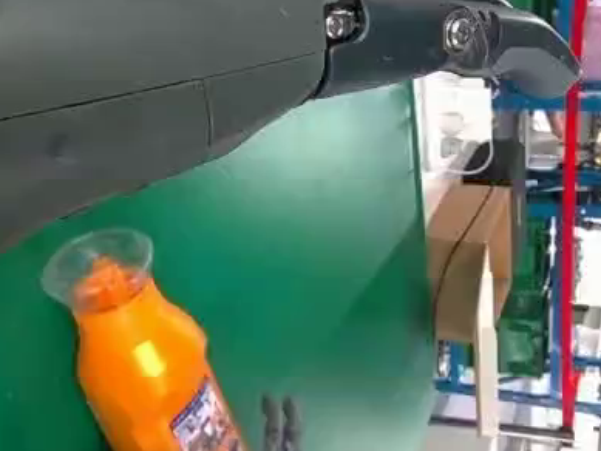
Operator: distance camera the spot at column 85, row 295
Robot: 16.0 in
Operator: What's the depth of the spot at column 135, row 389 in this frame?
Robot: 16.5 in
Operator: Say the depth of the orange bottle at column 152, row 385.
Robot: 16.6 in
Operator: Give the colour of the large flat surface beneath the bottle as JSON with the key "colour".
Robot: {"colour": "green"}
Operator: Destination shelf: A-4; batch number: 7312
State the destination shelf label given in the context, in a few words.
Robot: Shelf A-4
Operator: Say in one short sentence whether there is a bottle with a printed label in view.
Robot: Yes, there is a bottle with a printed label in view.
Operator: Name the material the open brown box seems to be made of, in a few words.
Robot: Cardboard
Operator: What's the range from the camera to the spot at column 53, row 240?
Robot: 17.5 in
